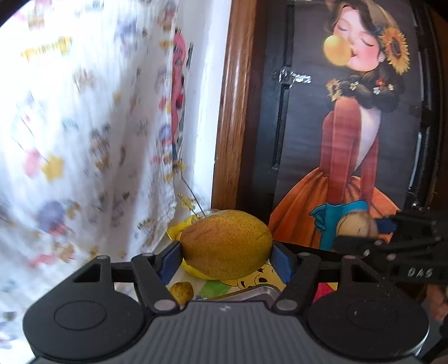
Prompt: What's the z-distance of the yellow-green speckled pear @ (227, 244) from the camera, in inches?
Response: I'd say 5.0 in.

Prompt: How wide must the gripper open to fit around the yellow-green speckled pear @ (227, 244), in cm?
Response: Approximately 6.0 cm.

